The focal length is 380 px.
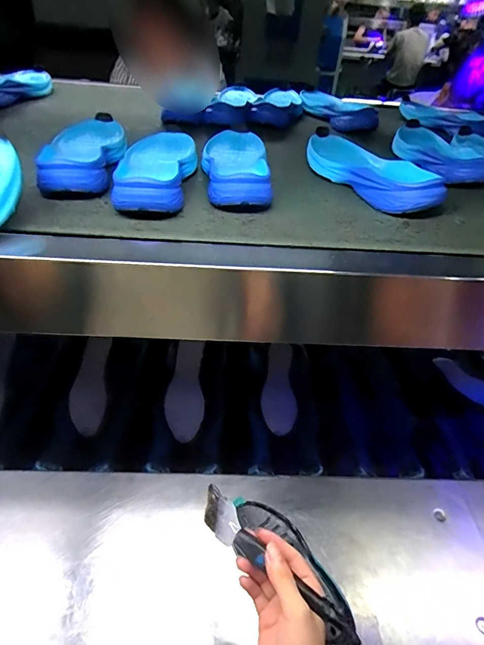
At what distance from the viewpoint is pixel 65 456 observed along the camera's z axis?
66.8cm

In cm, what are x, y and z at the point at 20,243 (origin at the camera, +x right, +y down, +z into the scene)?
(-20.7, -7.4, 35.8)

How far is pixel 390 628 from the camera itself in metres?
0.49

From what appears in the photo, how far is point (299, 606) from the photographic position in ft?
1.01

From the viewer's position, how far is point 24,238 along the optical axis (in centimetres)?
36.1

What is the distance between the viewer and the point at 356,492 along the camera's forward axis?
60.5 centimetres

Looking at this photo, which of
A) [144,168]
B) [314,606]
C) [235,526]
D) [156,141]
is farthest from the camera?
[156,141]

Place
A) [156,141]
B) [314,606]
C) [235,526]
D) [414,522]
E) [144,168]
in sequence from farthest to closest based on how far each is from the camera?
[414,522] > [156,141] > [144,168] > [235,526] > [314,606]

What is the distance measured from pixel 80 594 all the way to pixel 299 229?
529 millimetres

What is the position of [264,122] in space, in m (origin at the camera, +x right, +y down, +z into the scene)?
(0.042, -0.368, 0.706)

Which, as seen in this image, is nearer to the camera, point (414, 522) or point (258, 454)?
point (414, 522)

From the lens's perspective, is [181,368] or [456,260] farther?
[181,368]

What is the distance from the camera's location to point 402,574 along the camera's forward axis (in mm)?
536

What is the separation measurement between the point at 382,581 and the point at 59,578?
432 millimetres

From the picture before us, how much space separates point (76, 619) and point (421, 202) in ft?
2.14

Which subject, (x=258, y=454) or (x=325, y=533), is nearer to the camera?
(x=325, y=533)

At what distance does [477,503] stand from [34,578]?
65.2cm

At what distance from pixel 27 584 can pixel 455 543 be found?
1.963 feet

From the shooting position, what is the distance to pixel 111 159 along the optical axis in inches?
19.11

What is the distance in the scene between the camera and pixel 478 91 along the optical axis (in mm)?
970

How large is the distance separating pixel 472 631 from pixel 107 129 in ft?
2.73

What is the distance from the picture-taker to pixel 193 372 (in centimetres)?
73.4

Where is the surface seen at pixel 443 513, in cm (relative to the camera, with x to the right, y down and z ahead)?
(31.2, 29.5, 59.4)
